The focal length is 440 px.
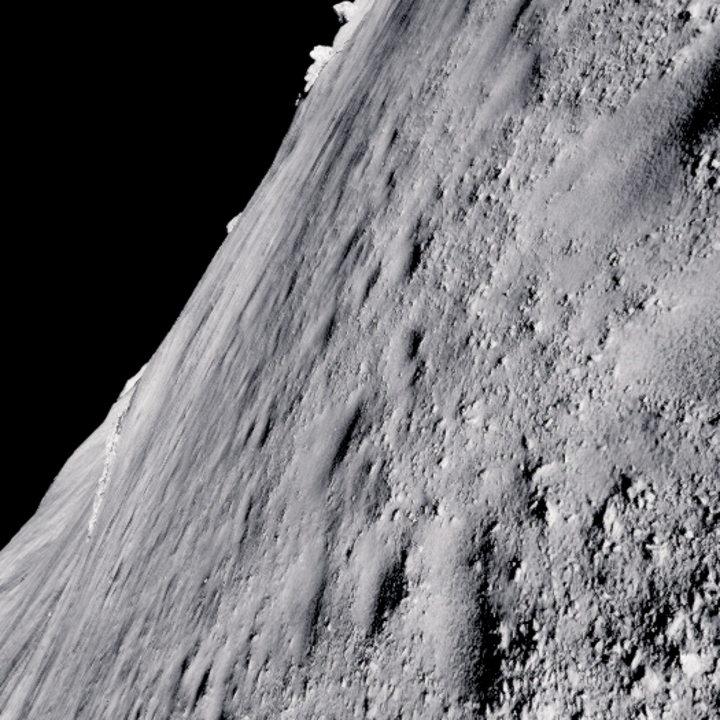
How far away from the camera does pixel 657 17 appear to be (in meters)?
3.35

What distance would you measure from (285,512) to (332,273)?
4.38 metres

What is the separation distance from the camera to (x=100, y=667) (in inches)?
472

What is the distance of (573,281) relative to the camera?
9.81ft

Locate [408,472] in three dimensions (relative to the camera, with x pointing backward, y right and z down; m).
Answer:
(-3.72, 0.42, 0.98)

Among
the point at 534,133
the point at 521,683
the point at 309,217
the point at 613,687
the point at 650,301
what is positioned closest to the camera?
the point at 613,687

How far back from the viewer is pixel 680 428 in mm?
2010

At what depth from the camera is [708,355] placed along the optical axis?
2.04 meters

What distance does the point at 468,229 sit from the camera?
4.54 m

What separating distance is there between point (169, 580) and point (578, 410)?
31.9ft

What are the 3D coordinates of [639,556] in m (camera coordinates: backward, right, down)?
(-1.93, 1.30, 0.91)

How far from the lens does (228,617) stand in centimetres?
582

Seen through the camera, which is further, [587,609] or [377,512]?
[377,512]

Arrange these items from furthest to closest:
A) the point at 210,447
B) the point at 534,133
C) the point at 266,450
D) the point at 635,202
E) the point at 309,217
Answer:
the point at 309,217 > the point at 210,447 > the point at 266,450 > the point at 534,133 > the point at 635,202

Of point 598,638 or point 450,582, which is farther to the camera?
point 450,582

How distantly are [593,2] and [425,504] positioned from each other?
4899 mm

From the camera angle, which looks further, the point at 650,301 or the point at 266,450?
the point at 266,450

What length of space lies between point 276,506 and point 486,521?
3.84 meters

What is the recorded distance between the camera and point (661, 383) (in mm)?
2179

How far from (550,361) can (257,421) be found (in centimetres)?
657

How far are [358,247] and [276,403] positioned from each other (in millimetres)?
3068

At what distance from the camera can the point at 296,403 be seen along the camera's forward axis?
693cm

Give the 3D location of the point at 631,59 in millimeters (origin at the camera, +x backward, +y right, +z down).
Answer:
(-3416, 2107, -2316)
